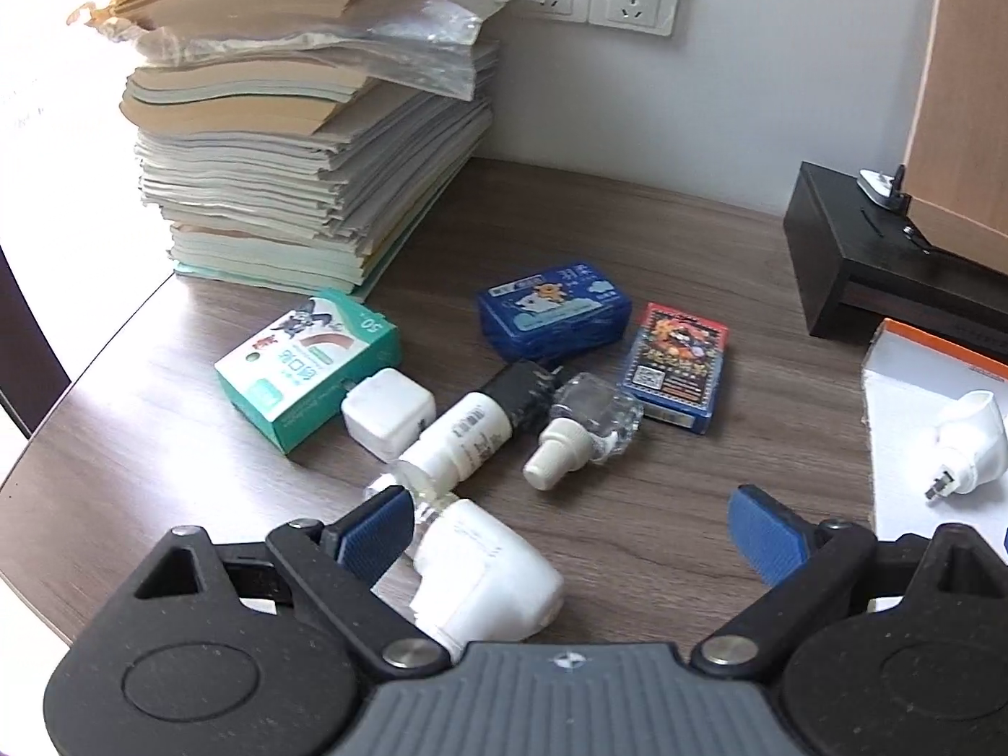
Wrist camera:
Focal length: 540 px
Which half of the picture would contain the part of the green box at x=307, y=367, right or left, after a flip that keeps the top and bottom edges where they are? right
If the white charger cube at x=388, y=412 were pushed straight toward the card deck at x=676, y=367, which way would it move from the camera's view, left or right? right
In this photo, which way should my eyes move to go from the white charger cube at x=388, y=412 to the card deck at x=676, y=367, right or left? right
